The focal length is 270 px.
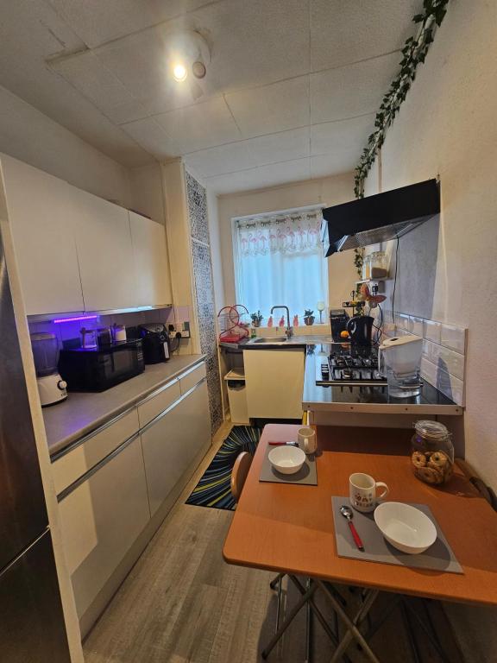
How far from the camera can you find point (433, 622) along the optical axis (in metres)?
1.09

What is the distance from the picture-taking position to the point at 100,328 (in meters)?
1.96

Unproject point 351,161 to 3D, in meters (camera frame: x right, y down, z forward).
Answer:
(1.00, -1.65, 2.58)

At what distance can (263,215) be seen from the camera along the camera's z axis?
3227 millimetres

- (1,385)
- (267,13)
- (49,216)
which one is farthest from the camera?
(49,216)

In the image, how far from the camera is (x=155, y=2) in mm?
1081

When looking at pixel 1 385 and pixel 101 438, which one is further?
pixel 101 438

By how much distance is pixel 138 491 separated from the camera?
4.86 feet

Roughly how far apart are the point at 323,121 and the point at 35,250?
206 centimetres

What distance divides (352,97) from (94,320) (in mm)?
2336

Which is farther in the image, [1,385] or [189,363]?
[189,363]

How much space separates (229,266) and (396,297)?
6.81 feet

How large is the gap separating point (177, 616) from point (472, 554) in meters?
1.25

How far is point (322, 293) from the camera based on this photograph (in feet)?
10.6

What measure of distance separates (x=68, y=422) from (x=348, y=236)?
1.69m

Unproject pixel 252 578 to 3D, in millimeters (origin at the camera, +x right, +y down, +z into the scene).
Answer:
(19, 1239, 1332)

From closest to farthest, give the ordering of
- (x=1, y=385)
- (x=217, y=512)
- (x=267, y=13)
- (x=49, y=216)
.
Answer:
(x=1, y=385)
(x=267, y=13)
(x=49, y=216)
(x=217, y=512)

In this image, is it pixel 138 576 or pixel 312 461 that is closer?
pixel 312 461

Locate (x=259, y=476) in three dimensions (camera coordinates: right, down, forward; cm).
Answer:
(4, 54, 100)

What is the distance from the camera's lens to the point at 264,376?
273 cm

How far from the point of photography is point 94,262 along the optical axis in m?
1.65

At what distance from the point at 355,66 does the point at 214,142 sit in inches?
42.6

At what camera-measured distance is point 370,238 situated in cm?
168
